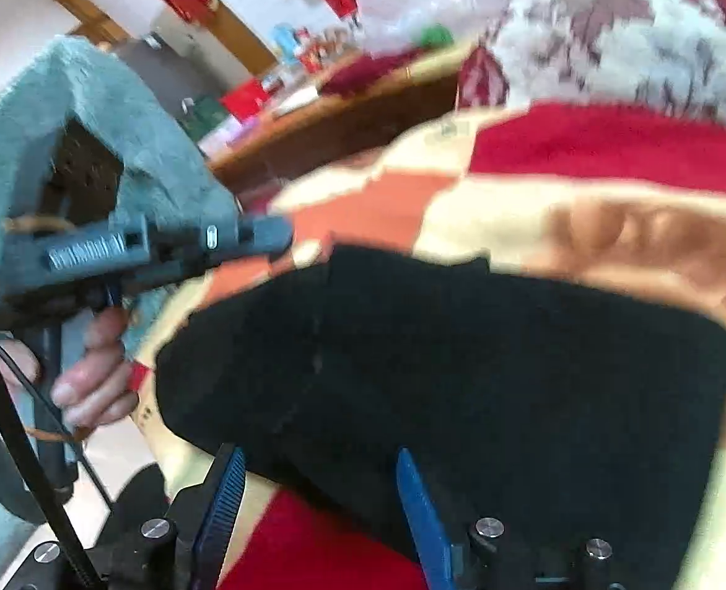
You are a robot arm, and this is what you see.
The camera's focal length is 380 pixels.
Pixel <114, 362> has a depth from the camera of 18 centimeters.
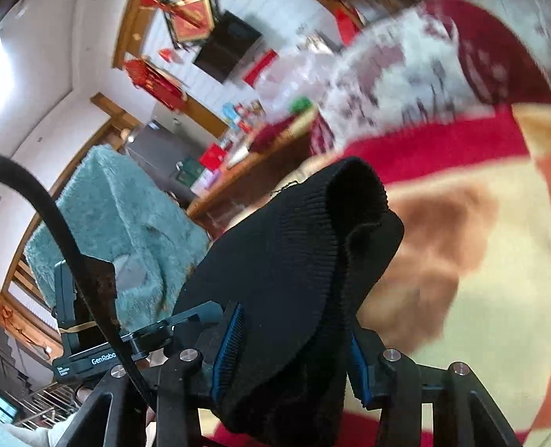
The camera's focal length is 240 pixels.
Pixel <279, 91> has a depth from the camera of 78 centimeters.
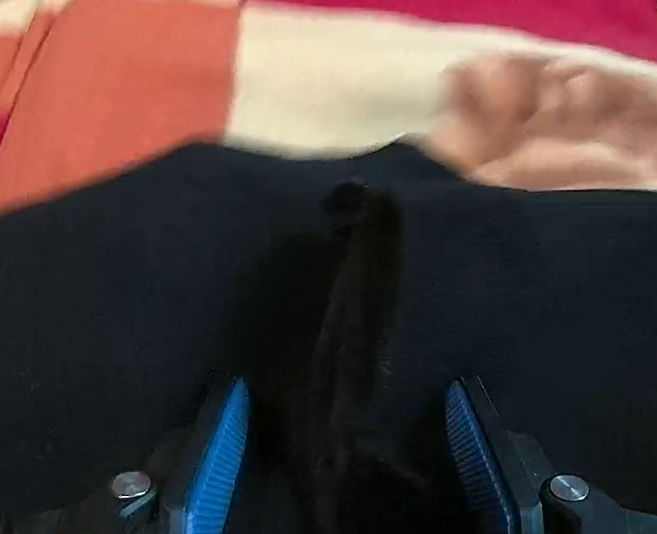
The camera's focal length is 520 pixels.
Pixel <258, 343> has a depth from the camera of 12 centimeters.
